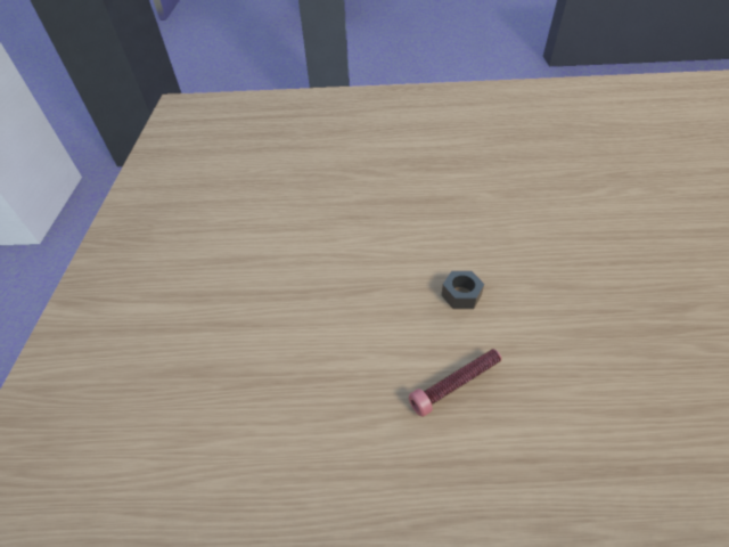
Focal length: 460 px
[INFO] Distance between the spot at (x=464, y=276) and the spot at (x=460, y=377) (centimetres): 8.2
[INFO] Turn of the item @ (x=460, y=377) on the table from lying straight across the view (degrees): 32
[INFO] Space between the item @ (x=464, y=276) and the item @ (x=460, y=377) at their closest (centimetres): 3.8
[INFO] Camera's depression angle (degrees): 49
